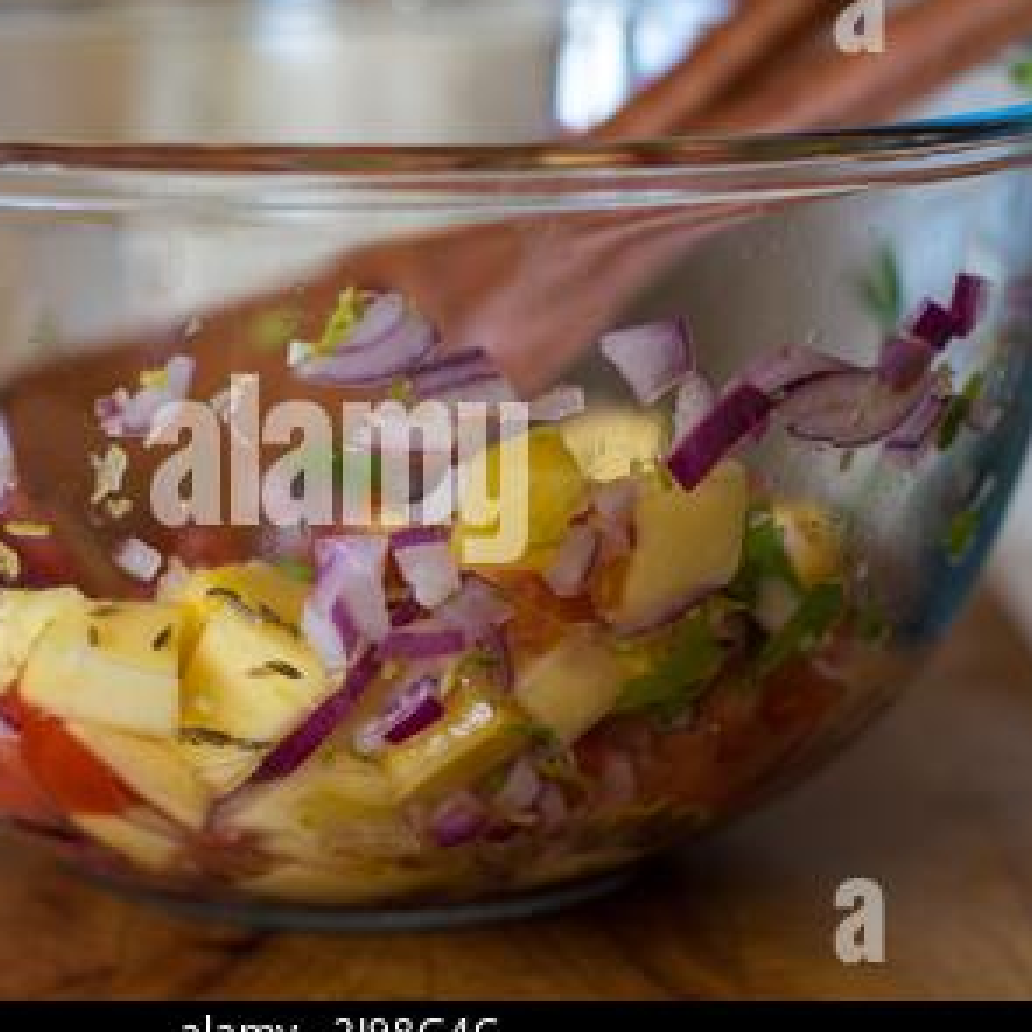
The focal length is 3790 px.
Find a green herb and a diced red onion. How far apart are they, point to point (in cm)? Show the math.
Green herb: pixel (676, 673), depth ≈ 51.8 cm
Diced red onion: pixel (376, 348), depth ≈ 49.8 cm
Offset in the image plane ≈ 6.0 cm
Depth offset = 51.8 - 49.8 = 2.0 cm
Straight-line distance = sqrt(offset in the image plane^2 + depth offset^2) = sqrt(6.0^2 + 2.0^2) = 6.3 cm
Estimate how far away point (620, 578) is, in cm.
50.8
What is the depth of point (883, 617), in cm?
54.3
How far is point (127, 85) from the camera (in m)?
0.71
